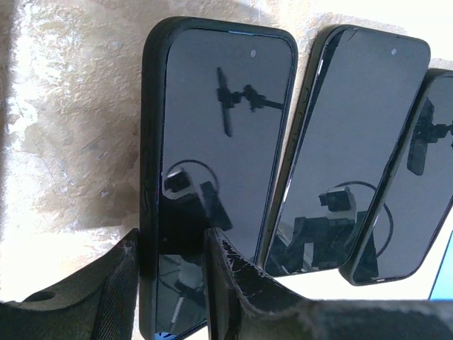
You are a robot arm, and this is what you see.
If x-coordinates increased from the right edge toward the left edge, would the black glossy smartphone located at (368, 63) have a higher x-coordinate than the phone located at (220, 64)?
no
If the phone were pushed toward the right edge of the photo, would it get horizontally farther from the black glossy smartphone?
no
